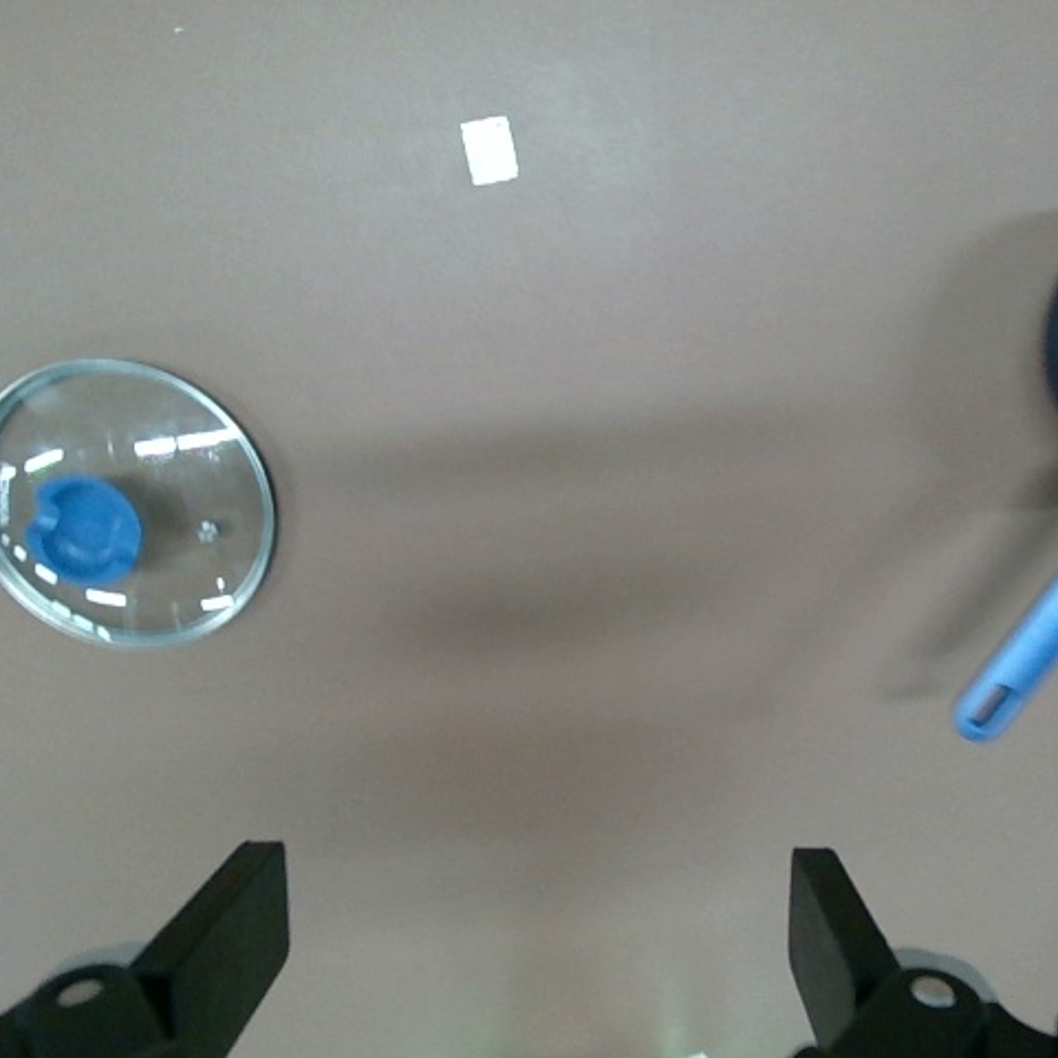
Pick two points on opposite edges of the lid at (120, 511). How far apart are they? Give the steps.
Physical size ≈ 16.9 cm
Opposite edges: (120, 362), (120, 644)
Size in pixels = 644 - 362 = 282 px
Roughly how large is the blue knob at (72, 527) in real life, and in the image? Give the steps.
Physical size ≈ 5.6 cm
Opposite edges: (34, 517), (140, 546)
Size in pixels = √((140 - 34)² + (546 - 517)²) = 110 px
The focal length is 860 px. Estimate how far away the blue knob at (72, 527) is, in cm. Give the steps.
Depth = focal length · physical size / size in pixels = 860 · 5.6 / 110 = 43.8 cm
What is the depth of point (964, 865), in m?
0.60
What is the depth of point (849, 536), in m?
0.52
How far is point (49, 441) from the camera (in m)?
0.48
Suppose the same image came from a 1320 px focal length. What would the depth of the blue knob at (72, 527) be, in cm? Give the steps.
Depth = focal length · physical size / size in pixels = 1320 · 5.6 / 110 = 67.2 cm
